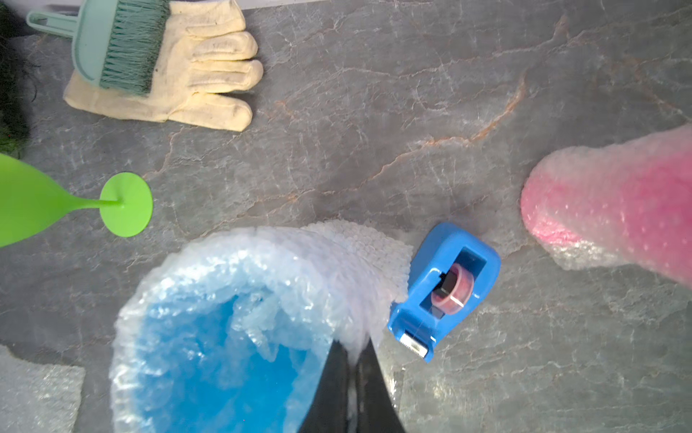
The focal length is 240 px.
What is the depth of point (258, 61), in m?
0.271
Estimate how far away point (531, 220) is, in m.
0.228
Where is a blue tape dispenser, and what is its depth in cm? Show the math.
Pixel: (455, 265)
Endpoints: (402, 343), (476, 238)
Size in the image = √((476 − 402)² + (343 − 238)²) = 128 px
True size ≈ 10.9 cm
Distance = focal length × true size / size in the image = 240 × 10.9 / 128 = 20.4 cm
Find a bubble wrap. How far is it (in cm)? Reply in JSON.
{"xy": [606, 202], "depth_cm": 15.0}
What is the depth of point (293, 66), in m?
0.278
